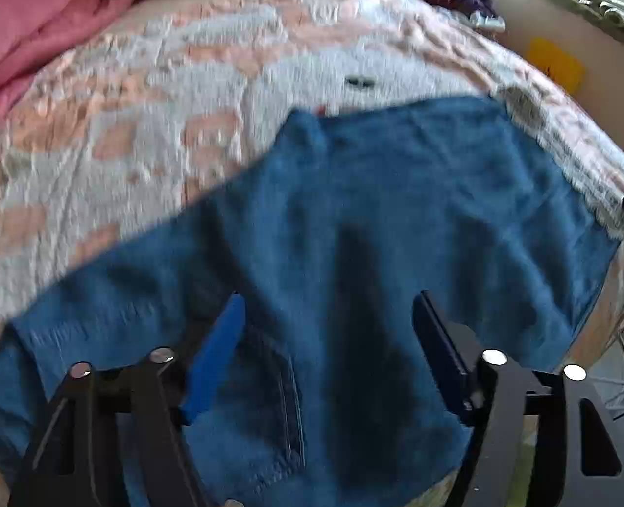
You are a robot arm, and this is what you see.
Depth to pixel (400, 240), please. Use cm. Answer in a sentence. That's 17 cm.
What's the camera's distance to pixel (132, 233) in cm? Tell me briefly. Roughly 17 cm from the viewpoint.
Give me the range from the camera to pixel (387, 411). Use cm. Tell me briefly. Depth: 13 cm.
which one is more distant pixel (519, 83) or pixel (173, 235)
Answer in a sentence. That's pixel (519, 83).
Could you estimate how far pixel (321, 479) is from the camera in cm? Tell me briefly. Depth: 12 cm.
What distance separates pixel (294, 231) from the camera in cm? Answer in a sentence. That's 16 cm.
